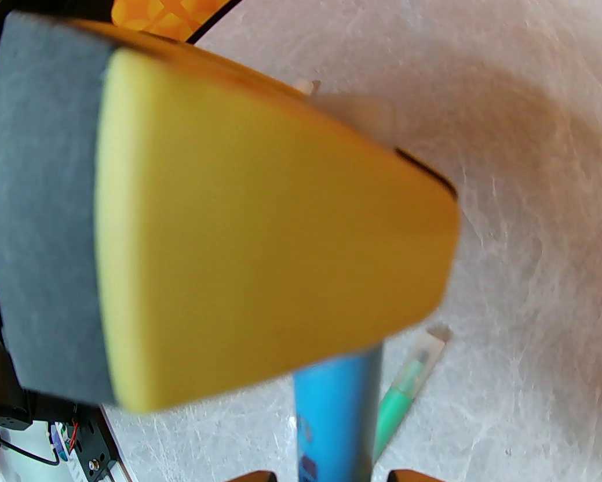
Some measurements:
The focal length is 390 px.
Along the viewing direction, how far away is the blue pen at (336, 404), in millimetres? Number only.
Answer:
73
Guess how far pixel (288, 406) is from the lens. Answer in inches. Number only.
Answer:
9.2
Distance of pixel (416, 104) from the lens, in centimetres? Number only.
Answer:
26.9
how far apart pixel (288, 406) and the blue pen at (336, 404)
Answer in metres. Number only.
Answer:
0.177
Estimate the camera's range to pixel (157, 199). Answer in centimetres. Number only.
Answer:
3.1
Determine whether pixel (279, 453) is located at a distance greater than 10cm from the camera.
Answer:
yes
